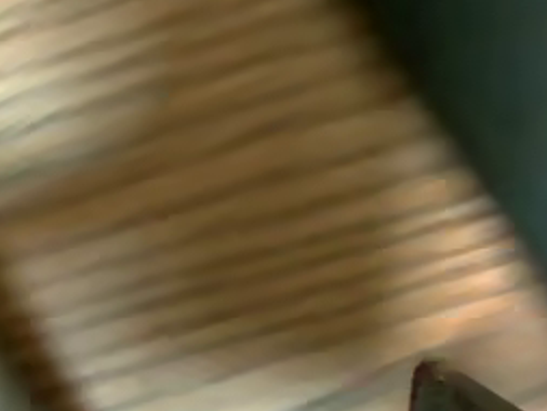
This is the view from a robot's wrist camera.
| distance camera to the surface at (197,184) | 92 mm |
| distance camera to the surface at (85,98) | 88 mm |
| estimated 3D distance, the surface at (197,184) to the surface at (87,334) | 27 mm |
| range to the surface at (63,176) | 90 mm |
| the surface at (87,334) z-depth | 97 mm |
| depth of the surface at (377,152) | 95 mm |
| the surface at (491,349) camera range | 105 mm |
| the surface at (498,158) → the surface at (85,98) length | 55 mm |
